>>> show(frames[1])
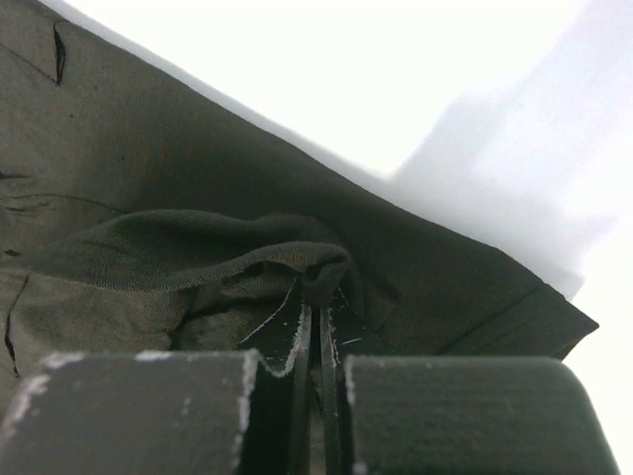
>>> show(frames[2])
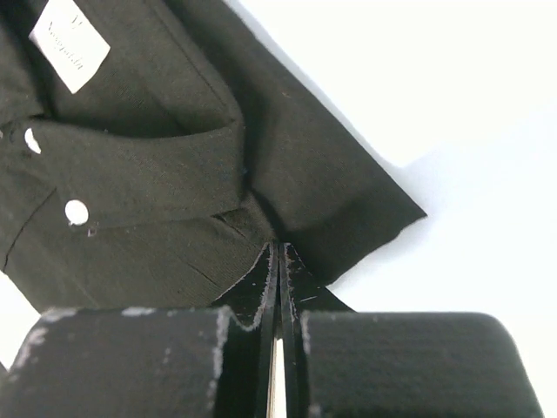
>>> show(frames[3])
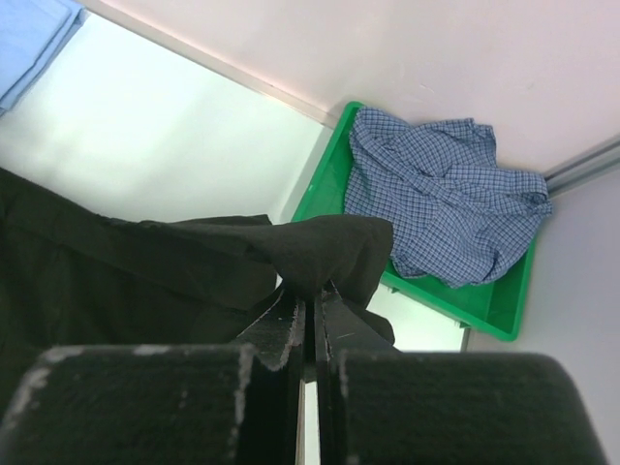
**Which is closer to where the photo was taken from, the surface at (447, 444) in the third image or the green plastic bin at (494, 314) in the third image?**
The surface at (447, 444) in the third image.

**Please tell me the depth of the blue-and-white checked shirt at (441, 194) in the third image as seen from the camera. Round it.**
58 centimeters.

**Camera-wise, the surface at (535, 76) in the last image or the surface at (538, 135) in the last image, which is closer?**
The surface at (535, 76) in the last image.

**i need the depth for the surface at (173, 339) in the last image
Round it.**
48 centimeters.

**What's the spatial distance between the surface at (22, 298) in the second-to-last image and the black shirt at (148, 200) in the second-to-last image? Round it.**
20 centimeters.

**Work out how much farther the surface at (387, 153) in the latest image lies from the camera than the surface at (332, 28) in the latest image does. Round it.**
8 centimeters.

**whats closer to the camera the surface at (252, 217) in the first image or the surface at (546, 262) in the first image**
The surface at (546, 262) in the first image.

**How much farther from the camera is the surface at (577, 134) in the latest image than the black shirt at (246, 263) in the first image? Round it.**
39 centimeters.

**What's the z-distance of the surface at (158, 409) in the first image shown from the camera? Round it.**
3 centimeters.

